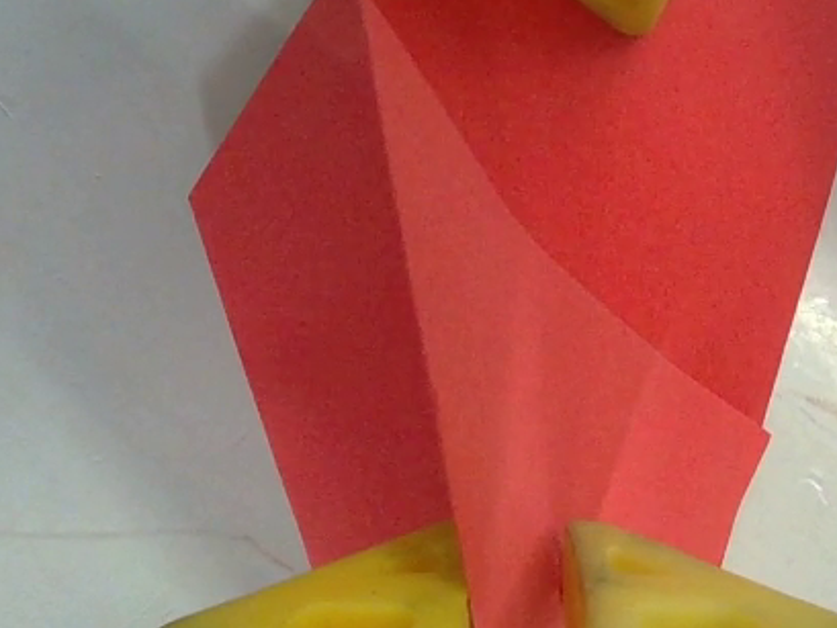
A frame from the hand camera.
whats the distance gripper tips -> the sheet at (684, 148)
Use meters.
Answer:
0.069
